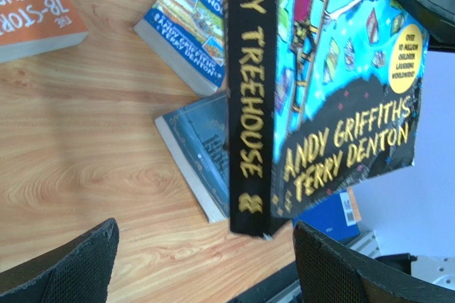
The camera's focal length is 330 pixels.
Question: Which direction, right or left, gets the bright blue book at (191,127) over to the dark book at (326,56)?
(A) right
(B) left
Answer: A

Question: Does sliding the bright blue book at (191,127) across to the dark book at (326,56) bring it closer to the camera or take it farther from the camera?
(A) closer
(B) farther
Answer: A

